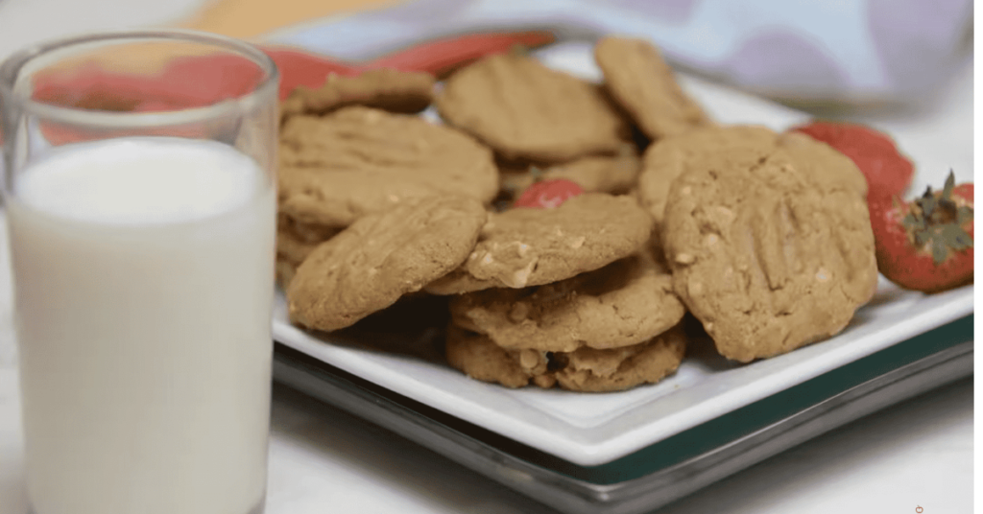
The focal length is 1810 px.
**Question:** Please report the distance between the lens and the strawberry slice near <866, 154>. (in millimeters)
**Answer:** 650 mm from the camera.

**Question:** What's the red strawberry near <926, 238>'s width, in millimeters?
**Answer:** About 36 mm across.

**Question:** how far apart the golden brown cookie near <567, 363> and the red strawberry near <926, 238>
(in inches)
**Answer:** Somewhere around 4.8 in.

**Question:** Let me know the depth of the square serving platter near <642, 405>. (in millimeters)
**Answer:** Close to 492 mm.

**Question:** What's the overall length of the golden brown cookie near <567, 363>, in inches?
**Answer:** 2.5 in.

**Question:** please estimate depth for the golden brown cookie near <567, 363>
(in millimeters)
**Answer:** Approximately 502 mm.

